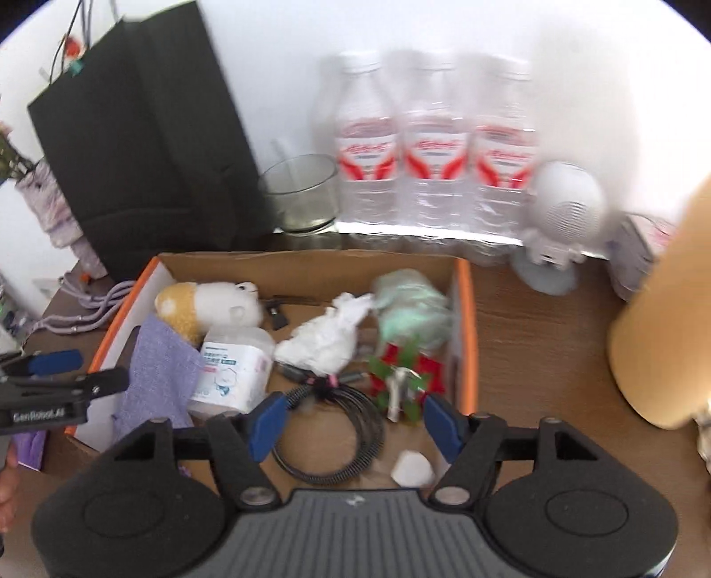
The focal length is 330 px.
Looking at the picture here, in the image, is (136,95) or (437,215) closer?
(136,95)

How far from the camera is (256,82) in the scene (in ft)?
0.864

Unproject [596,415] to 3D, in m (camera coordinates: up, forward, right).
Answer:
(-0.086, 0.233, 0.215)

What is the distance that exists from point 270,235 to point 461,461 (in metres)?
0.396

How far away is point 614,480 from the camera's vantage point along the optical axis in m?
0.049

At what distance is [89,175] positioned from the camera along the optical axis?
254mm

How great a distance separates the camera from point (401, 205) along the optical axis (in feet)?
1.017

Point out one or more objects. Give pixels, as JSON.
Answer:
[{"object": "black cable", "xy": [350, 439]}]

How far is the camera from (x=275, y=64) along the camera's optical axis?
24.5 cm

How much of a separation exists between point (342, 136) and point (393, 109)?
0.052 m

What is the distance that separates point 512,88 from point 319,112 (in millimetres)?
189

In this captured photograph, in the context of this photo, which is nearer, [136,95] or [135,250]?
[136,95]

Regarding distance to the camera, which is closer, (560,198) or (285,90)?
(560,198)

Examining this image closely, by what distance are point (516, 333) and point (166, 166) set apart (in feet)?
1.179

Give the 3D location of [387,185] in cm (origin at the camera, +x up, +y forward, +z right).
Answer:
(12.6, 29.2, 2.8)

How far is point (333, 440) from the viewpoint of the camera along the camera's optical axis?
0.835 feet

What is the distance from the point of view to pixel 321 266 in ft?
0.958

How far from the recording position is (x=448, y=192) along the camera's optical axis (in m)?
0.283
